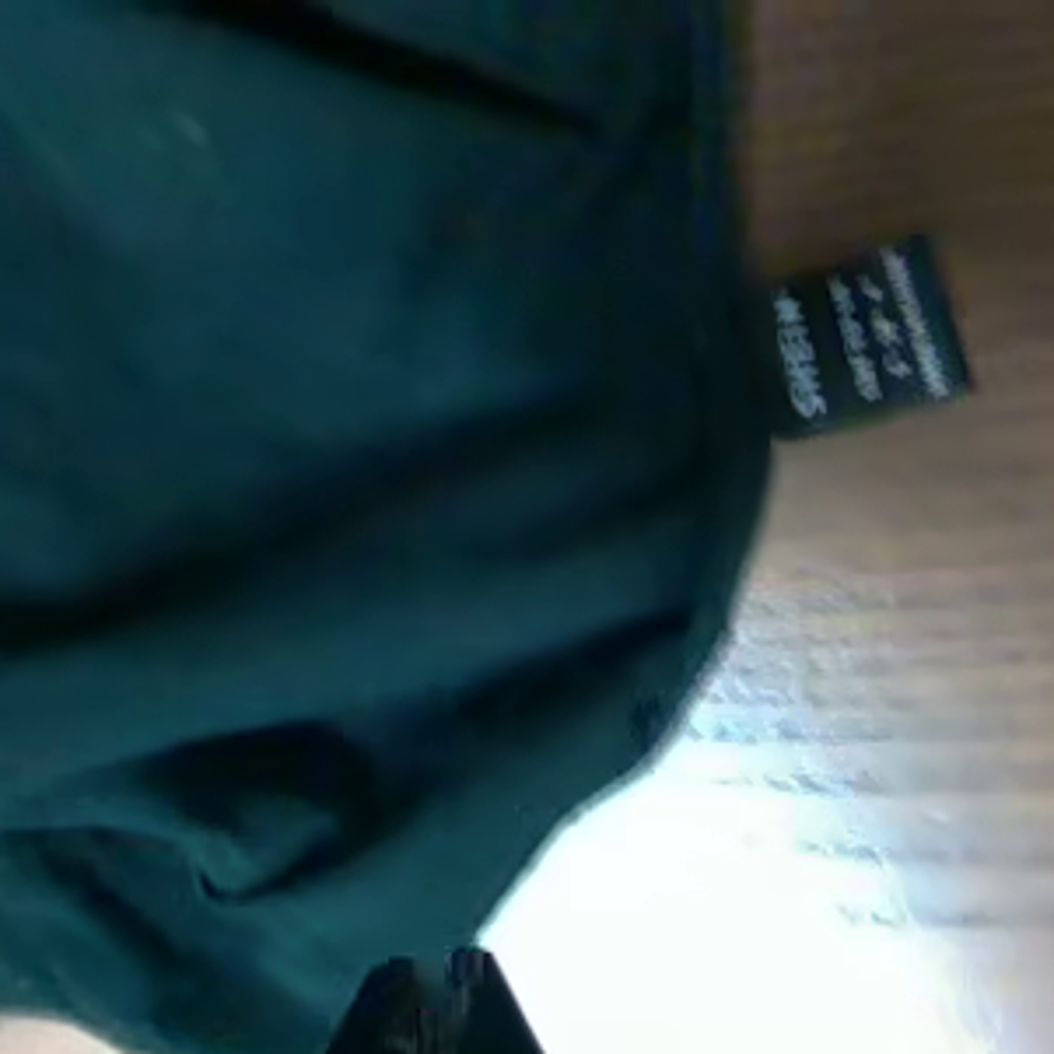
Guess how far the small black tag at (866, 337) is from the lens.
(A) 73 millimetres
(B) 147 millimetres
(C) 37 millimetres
B
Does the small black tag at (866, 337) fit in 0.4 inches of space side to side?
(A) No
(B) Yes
A
